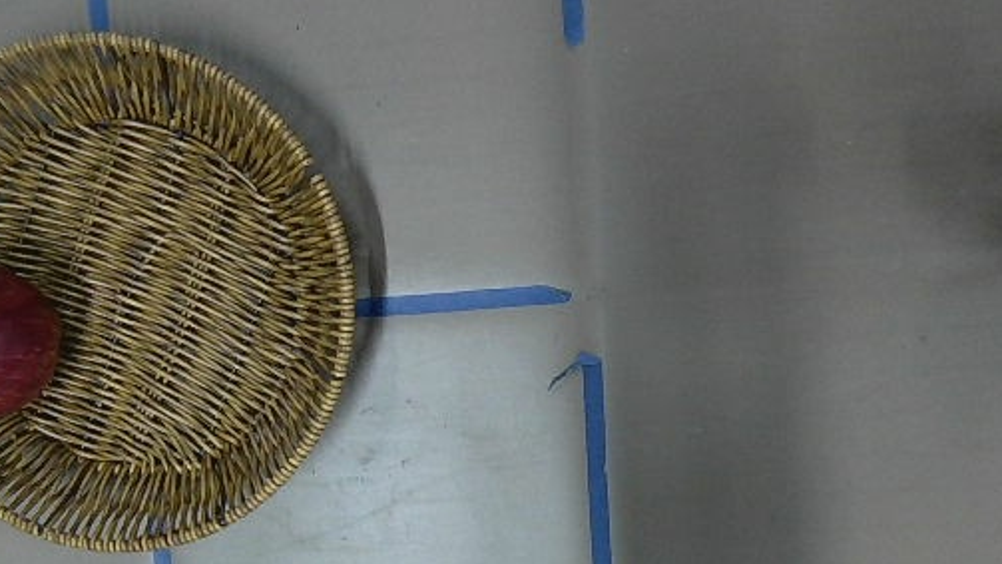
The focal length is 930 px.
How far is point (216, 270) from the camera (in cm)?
47.0
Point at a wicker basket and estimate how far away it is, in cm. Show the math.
Pixel: (100, 164)
Endpoints: (107, 34), (107, 549)
Size in the image = 549 − 34 = 515 px
Actual size ≈ 24.7 cm
Distance = focal length × actual size / size in the image = 930 × 24.7 / 515 = 44.6 cm
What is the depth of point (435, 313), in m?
0.469
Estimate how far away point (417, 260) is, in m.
0.466
